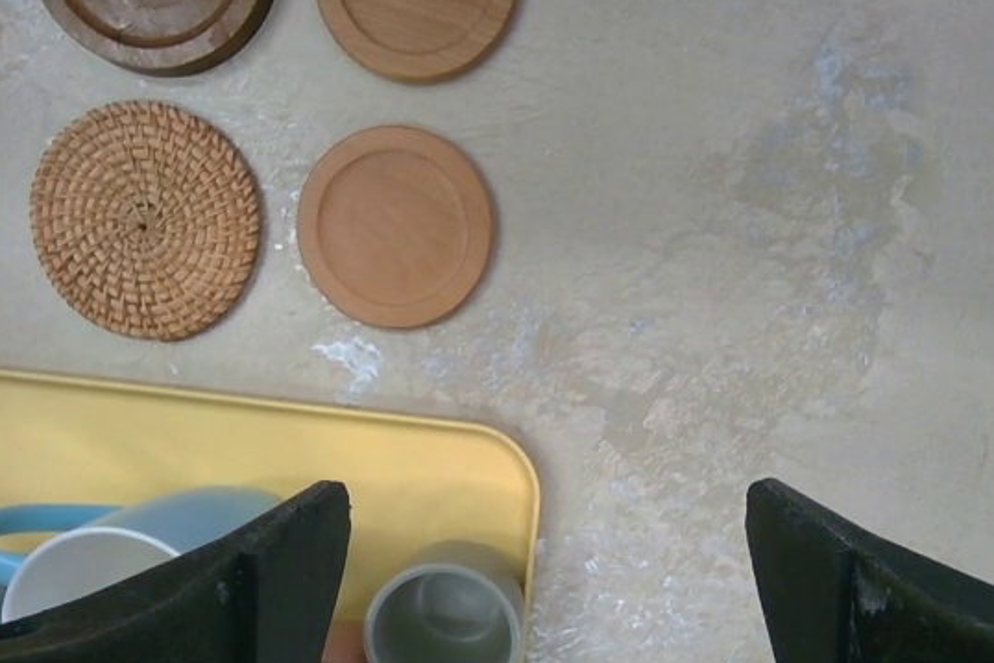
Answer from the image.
Compute the distance between the fingertips and the light blue cup seen at (x=106, y=543). [metres] Approx. 0.194 m.
Compute the distance between the fingertips and the woven coaster seen at (x=143, y=194). [metres] Approx. 0.285 m.
Compute the distance between the fingertips and the grey cup seen at (x=442, y=628). [metres] Approx. 0.225 m.
Compute the distance between the fingertips and the yellow tray seen at (x=32, y=438). [metres] Approx. 0.322 m.
